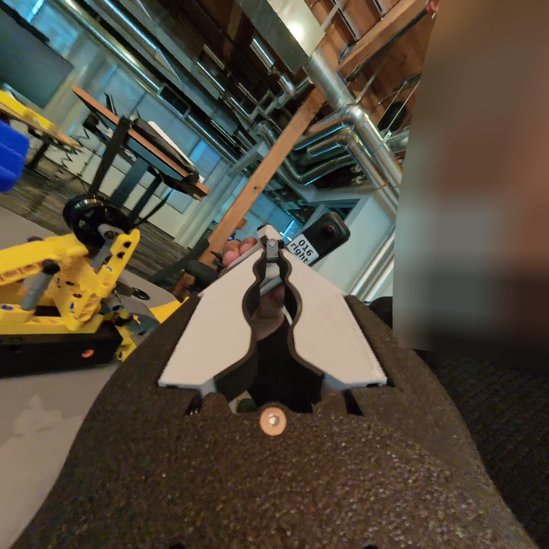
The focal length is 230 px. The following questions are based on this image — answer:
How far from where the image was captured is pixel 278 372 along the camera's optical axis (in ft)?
1.02

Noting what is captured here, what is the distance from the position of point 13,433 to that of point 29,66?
6379mm

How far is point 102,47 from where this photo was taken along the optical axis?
15.726ft

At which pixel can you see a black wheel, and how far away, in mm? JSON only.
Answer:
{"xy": [95, 221], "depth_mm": 143}

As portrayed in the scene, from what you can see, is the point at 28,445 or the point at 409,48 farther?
the point at 409,48

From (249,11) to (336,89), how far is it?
3.234ft

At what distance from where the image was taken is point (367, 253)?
3.21 meters

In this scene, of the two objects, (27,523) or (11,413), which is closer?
(27,523)

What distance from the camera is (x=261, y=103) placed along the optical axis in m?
3.61

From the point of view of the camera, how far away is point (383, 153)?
232.6 cm

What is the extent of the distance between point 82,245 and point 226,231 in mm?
2710

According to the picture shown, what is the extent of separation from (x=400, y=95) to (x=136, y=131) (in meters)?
2.92

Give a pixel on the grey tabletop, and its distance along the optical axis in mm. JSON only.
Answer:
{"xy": [38, 416], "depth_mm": 132}

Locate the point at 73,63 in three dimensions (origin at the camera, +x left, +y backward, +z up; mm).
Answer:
(4073, -4671, 4276)

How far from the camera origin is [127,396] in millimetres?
60

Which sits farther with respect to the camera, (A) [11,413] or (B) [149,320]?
(B) [149,320]

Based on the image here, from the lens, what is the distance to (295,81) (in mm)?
2736

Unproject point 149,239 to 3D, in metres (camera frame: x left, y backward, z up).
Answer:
(2.505, -4.623, 0.703)

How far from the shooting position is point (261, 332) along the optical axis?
0.969 ft

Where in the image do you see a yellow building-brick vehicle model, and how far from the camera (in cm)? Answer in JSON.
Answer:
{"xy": [59, 291], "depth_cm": 15.2}
